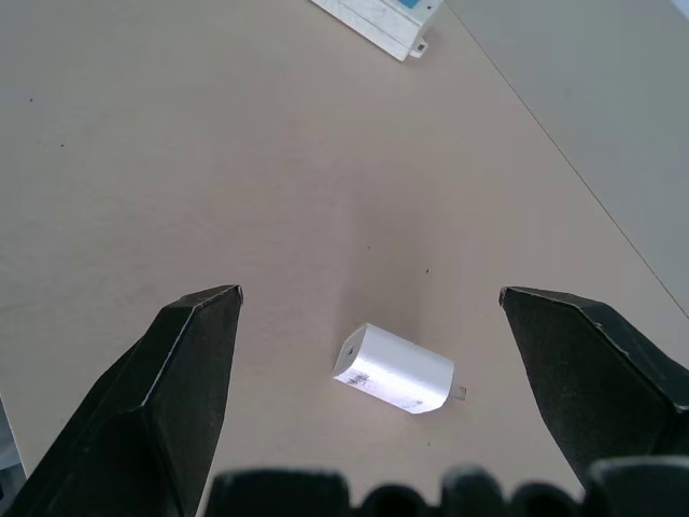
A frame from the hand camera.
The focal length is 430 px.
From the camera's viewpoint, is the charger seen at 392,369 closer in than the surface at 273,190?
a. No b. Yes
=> b. Yes
